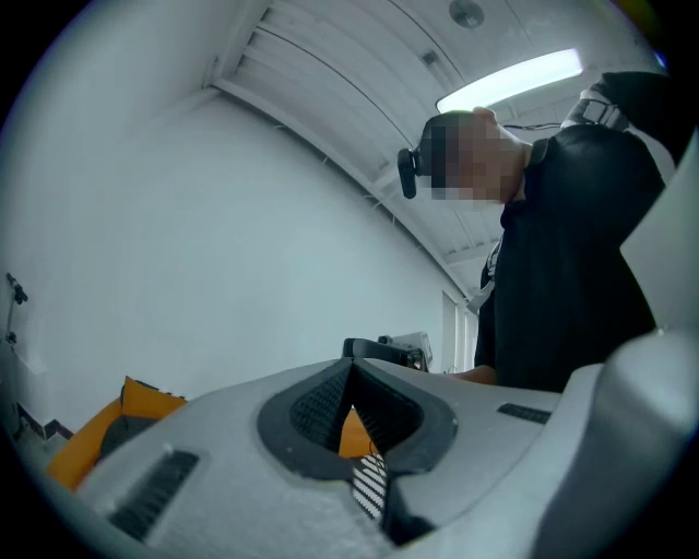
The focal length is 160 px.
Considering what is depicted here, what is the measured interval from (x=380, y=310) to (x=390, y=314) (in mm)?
158

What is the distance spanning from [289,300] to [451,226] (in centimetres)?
217.5

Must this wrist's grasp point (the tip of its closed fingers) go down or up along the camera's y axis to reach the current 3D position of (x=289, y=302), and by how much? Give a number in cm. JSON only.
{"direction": "down", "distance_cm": 9.6}

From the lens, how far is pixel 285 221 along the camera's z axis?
41.97 inches

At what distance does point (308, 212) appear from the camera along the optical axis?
3.939 feet

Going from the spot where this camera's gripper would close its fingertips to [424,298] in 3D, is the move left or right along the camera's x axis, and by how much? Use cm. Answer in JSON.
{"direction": "right", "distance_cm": 101.0}

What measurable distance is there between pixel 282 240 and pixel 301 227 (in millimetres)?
194

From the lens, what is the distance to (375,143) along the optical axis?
1266mm

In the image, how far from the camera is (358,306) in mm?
1352

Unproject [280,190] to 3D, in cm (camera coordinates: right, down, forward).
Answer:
(-51.3, -65.1, 107.1)

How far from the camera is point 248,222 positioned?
0.898 m

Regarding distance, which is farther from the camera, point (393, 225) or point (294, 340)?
point (393, 225)

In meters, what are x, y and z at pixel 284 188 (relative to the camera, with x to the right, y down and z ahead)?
(-0.491, -0.682, 1.096)

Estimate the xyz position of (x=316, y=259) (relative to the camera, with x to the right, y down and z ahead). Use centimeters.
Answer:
(-24.6, -14.3, 117.2)

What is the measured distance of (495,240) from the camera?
194.1 cm

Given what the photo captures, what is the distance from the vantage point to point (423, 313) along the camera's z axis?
2.048 meters

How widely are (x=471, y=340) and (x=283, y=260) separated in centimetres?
485.2

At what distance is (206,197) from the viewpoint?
2.416 ft

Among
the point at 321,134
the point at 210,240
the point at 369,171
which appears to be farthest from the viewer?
the point at 369,171

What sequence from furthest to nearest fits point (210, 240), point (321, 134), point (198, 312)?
point (321, 134) → point (210, 240) → point (198, 312)

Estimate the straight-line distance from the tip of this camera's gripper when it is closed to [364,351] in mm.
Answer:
86

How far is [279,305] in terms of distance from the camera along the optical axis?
93.9 centimetres

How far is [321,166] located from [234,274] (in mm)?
1247

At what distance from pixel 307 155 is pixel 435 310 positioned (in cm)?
257.4

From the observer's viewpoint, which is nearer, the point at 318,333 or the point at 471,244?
the point at 318,333

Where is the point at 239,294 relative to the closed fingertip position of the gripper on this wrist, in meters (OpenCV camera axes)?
(-0.611, 0.030, 0.690)

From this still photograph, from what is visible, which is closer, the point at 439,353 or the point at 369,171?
the point at 369,171
